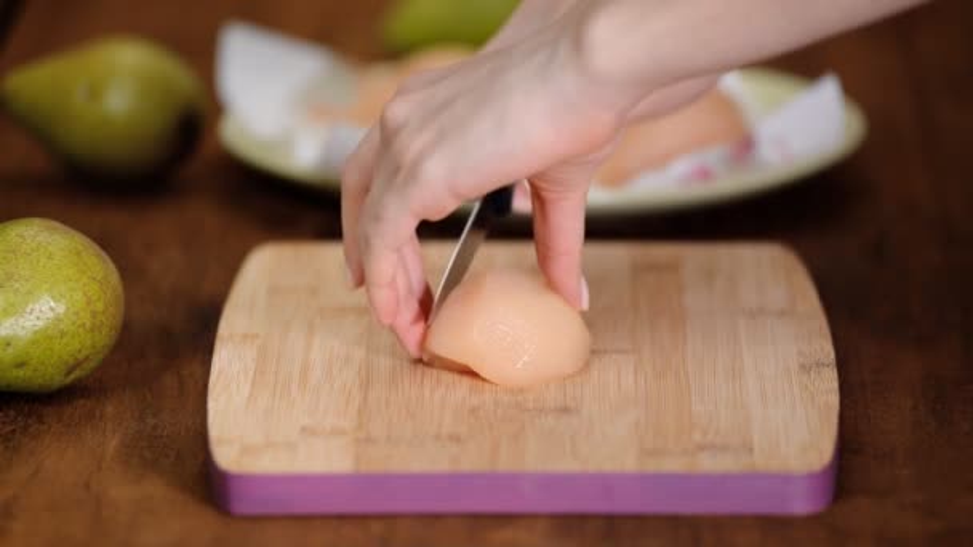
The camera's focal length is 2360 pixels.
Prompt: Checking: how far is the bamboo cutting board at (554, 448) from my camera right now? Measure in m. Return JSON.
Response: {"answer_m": 0.911}

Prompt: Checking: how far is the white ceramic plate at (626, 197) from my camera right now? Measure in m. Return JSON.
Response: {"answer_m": 1.148}

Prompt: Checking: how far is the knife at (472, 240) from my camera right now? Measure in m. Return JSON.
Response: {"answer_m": 1.032}

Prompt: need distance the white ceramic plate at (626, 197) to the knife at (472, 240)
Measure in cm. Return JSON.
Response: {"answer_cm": 13.9}

